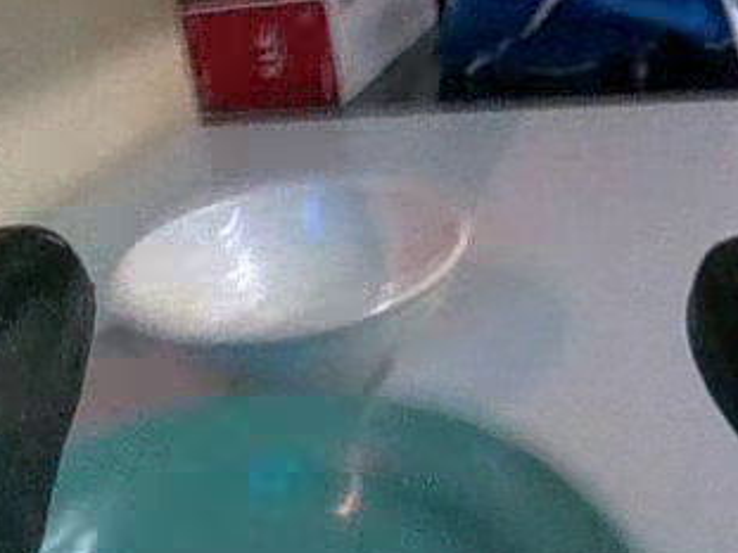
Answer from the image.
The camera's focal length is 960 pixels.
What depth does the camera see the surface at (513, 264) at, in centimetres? 48.4
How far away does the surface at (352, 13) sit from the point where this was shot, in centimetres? 85.3
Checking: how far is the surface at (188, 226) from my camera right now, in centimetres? 45.5
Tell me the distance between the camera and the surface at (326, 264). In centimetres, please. 46.0
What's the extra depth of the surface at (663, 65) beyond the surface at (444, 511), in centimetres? 49.7
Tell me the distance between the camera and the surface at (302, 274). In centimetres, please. 46.4
